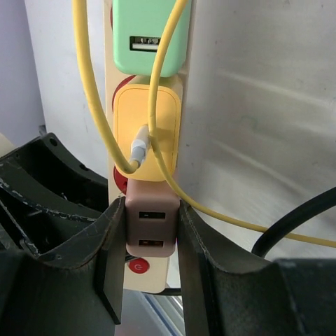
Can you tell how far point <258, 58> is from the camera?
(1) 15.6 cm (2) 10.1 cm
1
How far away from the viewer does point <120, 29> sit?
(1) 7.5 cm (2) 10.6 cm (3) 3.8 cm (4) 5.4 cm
2
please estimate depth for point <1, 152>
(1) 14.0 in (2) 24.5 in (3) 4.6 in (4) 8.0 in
4
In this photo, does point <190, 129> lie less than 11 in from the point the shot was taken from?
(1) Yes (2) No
1
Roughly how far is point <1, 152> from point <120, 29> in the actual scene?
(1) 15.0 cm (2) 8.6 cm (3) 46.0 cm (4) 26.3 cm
1
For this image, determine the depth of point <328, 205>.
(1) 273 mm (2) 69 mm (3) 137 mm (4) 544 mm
3
